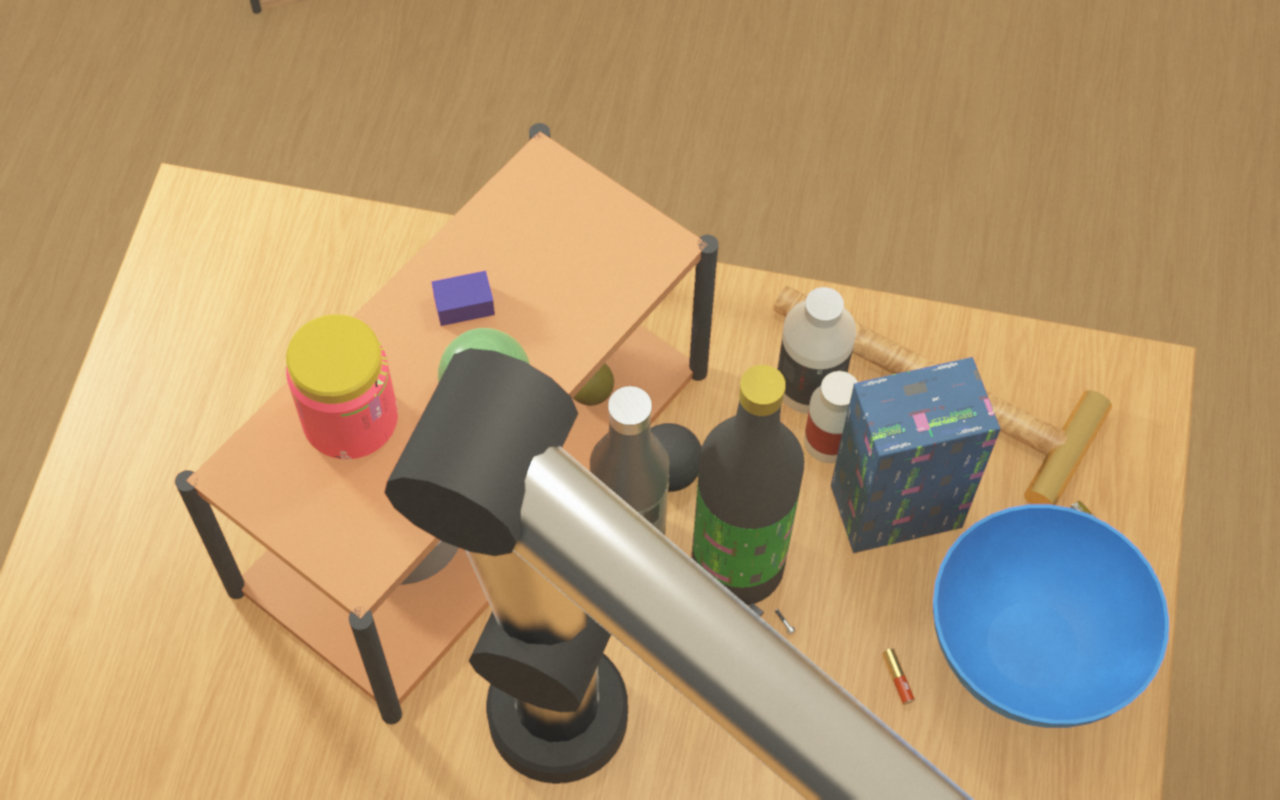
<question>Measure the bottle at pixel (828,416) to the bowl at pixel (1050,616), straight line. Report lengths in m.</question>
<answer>roughly 0.24 m</answer>
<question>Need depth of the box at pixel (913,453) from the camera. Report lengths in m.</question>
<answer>roughly 1.39 m</answer>
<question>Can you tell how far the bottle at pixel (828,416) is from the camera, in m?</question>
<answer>roughly 1.52 m</answer>
